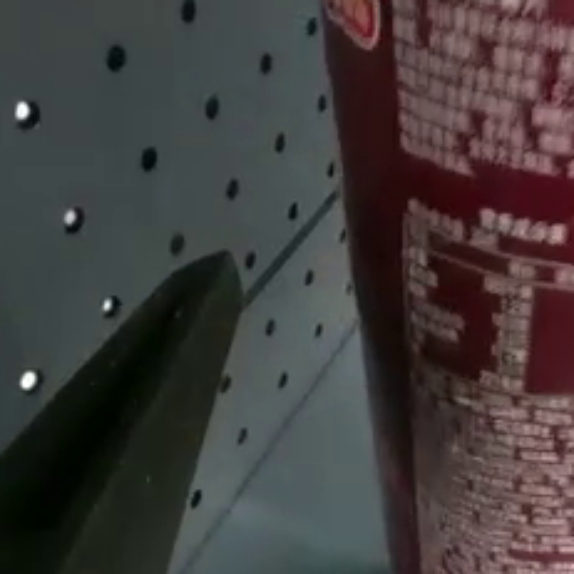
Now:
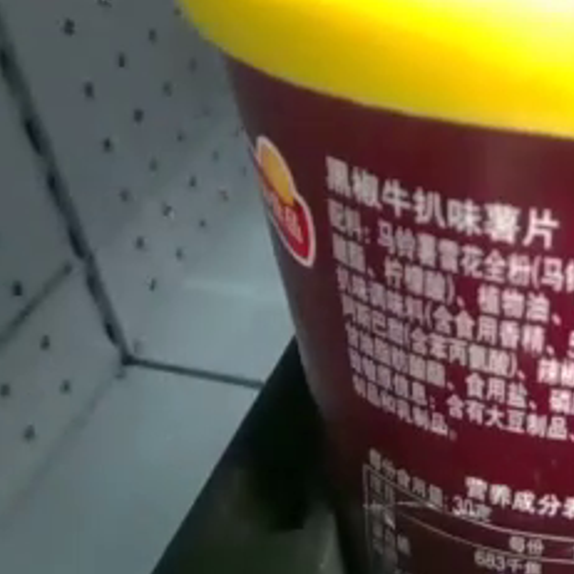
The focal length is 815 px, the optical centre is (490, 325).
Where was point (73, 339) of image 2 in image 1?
hidden
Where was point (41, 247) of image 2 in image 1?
hidden
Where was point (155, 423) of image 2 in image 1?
hidden
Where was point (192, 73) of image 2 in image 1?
out of view
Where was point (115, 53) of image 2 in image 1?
out of view
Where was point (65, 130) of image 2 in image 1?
out of view
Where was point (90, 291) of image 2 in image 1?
hidden
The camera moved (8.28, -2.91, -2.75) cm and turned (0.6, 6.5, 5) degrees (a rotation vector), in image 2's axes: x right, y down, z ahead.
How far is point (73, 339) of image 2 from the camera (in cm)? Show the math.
In image 1: hidden, so can't triangulate
Depth: about 31.7 cm
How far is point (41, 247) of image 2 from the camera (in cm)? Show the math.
In image 1: hidden, so can't triangulate
Depth: about 29.5 cm
